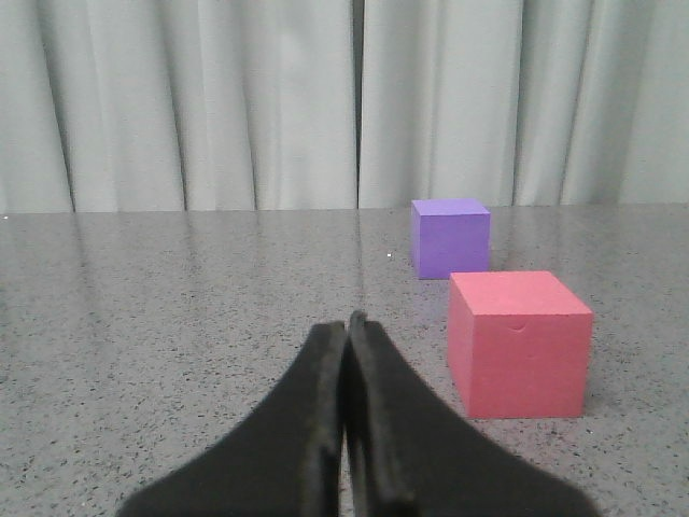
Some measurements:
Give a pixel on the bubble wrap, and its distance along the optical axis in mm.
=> This photo doesn't show any bubble wrap.
What depth does the camera see the purple cube at? In mm, please. Roughly is fine.
=> 459mm
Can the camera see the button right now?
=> No
Locate the pink-red cube with one point.
=> (518, 340)
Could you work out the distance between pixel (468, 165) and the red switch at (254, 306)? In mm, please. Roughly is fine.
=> I can't see the red switch here.
